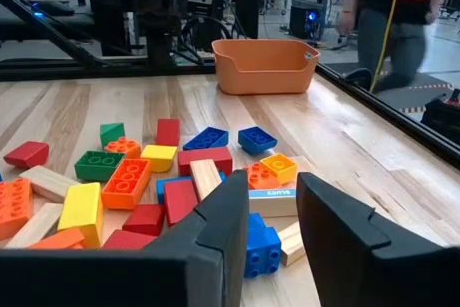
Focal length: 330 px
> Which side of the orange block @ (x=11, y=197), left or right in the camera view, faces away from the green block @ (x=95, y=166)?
Left.
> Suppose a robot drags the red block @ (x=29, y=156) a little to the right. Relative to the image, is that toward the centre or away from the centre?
Toward the centre.
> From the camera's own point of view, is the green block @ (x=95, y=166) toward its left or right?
Left.
